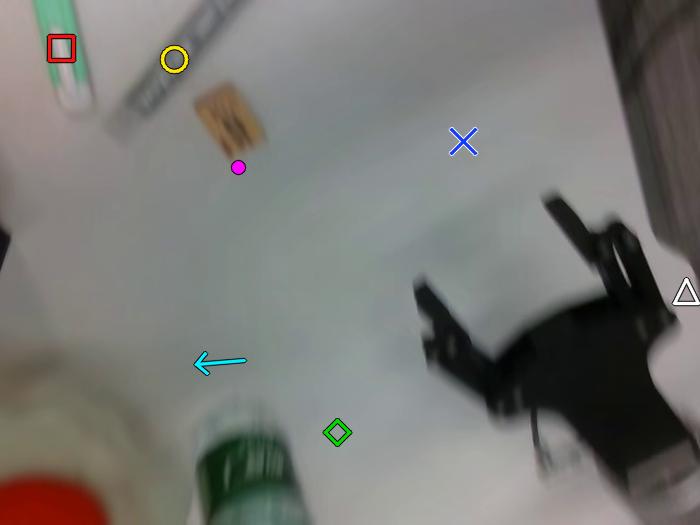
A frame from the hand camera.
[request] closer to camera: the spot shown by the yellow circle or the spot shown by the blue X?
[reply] The spot shown by the yellow circle
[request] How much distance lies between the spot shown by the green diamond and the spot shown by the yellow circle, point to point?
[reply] About 27.8 cm
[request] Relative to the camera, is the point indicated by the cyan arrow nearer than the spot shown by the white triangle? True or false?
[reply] True
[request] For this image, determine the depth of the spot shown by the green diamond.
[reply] About 46.7 cm
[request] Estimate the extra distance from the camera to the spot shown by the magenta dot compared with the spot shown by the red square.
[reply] About 5.9 cm
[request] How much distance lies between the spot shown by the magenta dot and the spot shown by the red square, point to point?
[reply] About 9.9 cm
